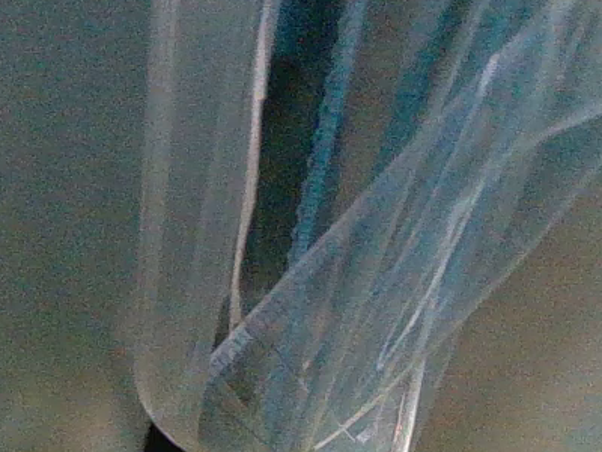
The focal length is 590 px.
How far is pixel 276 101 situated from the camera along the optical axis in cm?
15.3

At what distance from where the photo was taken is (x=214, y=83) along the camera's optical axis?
0.155 meters

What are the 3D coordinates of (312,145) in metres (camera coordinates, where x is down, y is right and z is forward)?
(-0.021, 0.003, 0.155)

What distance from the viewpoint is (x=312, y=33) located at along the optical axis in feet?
0.491

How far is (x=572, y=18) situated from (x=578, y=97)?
0.019 m

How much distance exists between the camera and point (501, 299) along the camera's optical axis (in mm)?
164

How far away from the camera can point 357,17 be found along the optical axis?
0.489ft

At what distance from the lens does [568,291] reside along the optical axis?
0.529ft

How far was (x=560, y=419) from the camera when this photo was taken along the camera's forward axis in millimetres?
165

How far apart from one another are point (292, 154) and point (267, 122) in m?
0.010

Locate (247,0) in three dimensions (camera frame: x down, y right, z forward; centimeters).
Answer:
(-5.5, -1.3, 14.8)

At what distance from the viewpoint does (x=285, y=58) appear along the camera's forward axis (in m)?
0.151

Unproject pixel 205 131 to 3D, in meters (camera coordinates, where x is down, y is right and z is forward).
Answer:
(-0.025, -0.026, 0.158)

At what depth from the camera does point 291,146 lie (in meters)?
0.156
